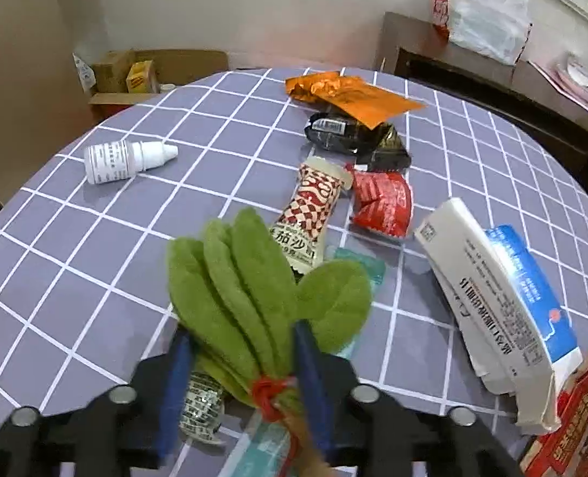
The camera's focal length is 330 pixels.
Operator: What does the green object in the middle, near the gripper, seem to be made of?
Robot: It seems to be made of soft, fuzzy plush fabric.
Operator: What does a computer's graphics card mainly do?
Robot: It processes and renders the images shown on the screen.
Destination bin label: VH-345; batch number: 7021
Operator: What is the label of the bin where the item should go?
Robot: VH-345
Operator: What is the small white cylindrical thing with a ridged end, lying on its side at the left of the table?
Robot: It looks like a small white plastic bottle with a ridged cap.
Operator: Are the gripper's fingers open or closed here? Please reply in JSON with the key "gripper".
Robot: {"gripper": "open"}
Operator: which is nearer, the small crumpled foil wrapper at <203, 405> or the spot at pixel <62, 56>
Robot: small crumpled foil wrapper at <203, 405>
